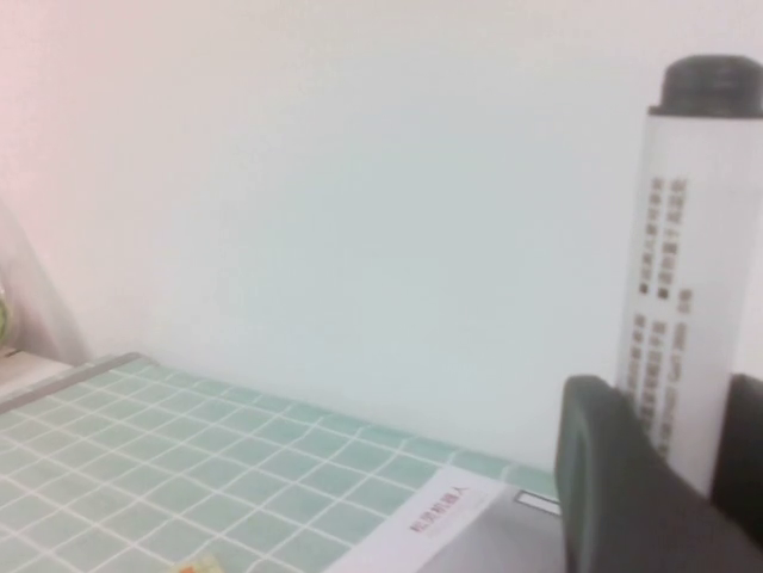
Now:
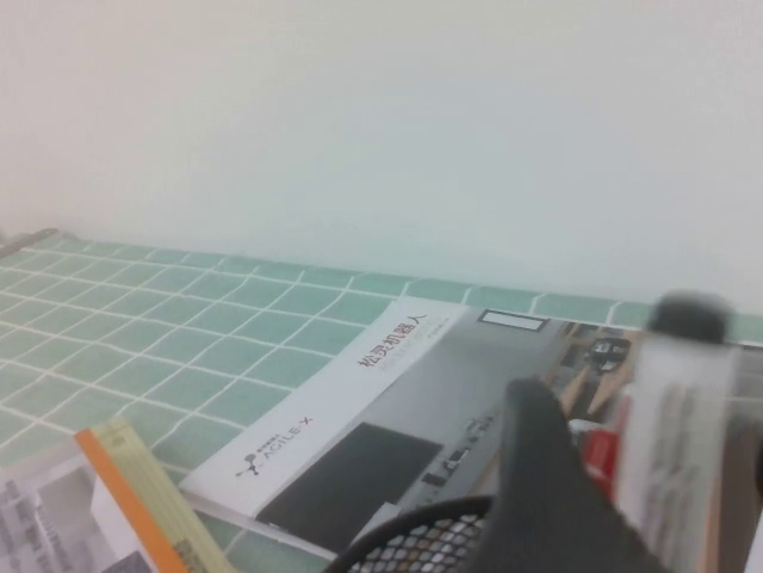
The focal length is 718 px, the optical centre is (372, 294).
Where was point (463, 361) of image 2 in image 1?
[499, 538]
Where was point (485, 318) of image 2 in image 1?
[521, 498]
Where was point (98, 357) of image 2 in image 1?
[182, 489]
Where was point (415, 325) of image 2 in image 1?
[459, 496]
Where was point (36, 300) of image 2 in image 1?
[126, 424]
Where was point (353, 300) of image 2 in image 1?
[405, 463]
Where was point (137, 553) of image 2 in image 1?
out of view
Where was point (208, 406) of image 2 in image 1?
[278, 551]
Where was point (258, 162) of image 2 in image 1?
[334, 331]
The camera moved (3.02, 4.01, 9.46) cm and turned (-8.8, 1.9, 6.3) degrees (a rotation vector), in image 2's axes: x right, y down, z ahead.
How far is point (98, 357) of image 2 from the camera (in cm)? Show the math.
Match in image 1: (182, 489)
Lens distortion: small
Corrected for the turn = (182, 489) rotated by (8.8, -1.9, -6.3) degrees = (179, 396)
Parallax in x = 179 - 98 = 81 px
Pixels from centre = 179 - 372 = -193 px
Depth = (focal length * move right - pixels from centre * move ahead) / parallax = (718 * 3.02 - (-193) * 9.46) / 81 = (2168.36 - (-1825.78)) / 81 = 3994.14 / 81 = 49.3 cm
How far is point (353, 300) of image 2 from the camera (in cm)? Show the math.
Match in image 1: (405, 463)
Lens distortion: small
Corrected for the turn = (405, 463) rotated by (8.8, -1.9, -6.3) degrees = (393, 347)
Parallax in y = 347 - 300 = 47 px
Pixels from centre = 347 - 294 = 53 px
Depth = (focal length * move down - pixels from centre * move ahead) / parallax = (718 * 4.01 - 53 * 9.46) / 47 = (2879.18 - 501.38) / 47 = 2377.8 / 47 = 50.6 cm
